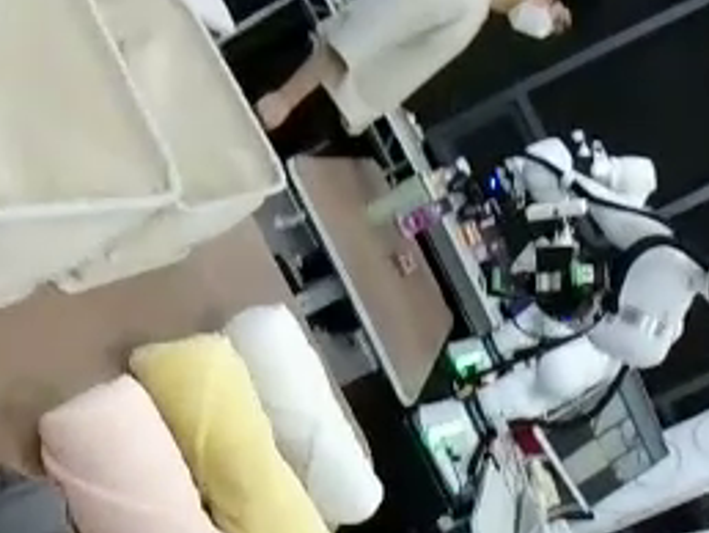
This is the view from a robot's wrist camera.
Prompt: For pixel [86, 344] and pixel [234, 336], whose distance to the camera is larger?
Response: That's pixel [234, 336].

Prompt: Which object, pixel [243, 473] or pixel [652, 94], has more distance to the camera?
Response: Pixel [652, 94] is more distant.

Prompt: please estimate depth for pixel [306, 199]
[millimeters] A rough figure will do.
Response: Roughly 2132 mm.

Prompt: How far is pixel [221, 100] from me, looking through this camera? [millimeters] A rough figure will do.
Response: Looks like 935 mm.

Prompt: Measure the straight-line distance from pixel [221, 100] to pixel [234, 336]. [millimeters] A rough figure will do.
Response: Looks like 226 mm.

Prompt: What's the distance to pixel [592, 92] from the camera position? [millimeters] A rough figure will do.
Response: Maybe 4680 mm.

